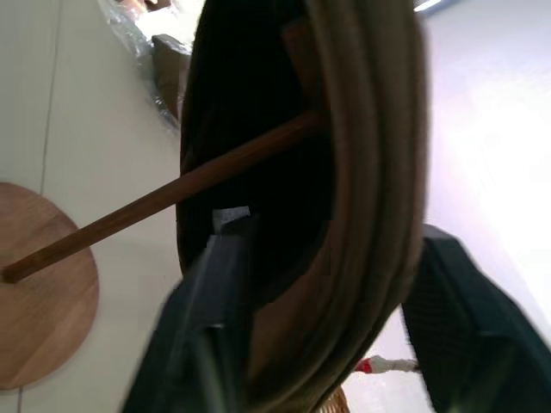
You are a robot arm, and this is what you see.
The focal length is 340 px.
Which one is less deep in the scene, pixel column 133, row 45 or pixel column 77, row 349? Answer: pixel column 77, row 349
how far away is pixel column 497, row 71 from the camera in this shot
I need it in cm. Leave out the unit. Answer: 82.0
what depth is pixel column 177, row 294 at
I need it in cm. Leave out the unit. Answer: 6.7
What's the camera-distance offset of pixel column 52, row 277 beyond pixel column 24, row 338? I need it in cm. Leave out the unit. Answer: 3.9
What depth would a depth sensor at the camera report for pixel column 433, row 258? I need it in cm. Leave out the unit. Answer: 6.9
